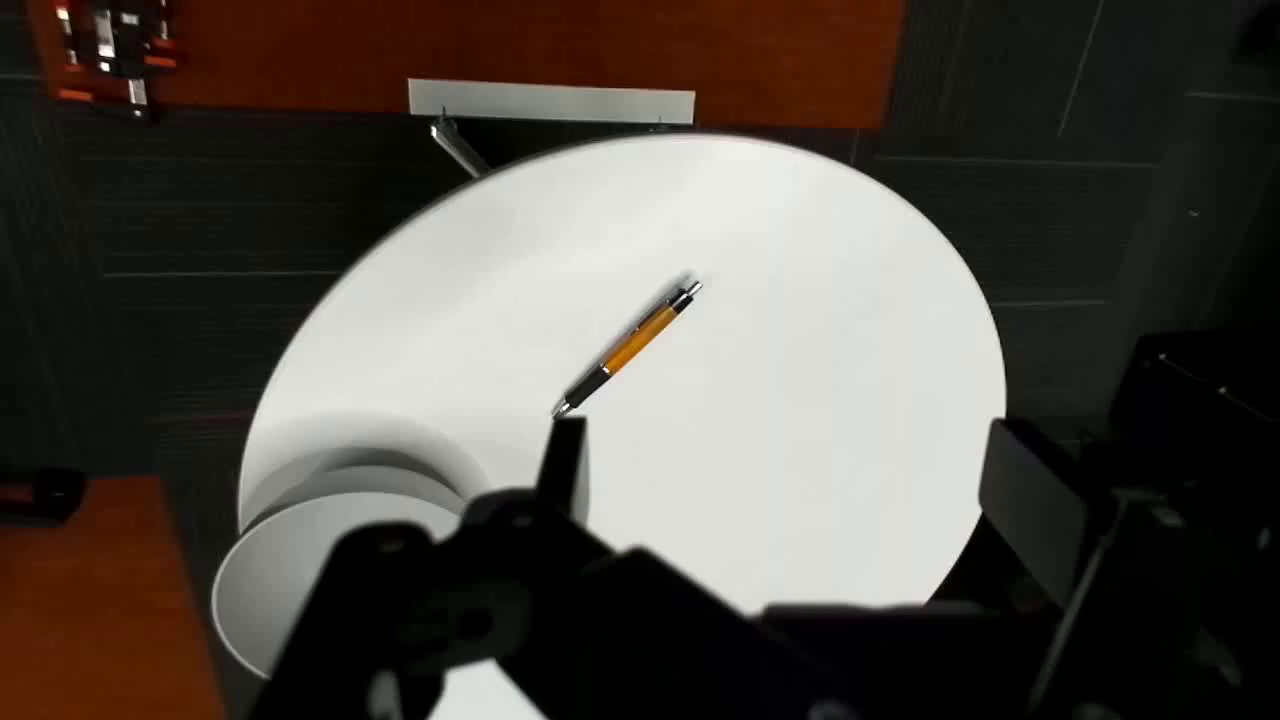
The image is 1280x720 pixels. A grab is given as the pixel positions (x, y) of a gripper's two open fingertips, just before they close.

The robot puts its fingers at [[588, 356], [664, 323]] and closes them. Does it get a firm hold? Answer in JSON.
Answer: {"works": false, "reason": "finger_hits_object"}

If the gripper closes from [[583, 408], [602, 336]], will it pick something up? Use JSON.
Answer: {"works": false, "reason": "slips"}

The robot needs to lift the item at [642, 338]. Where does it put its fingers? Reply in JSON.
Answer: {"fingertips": [[609, 296], [648, 374]]}

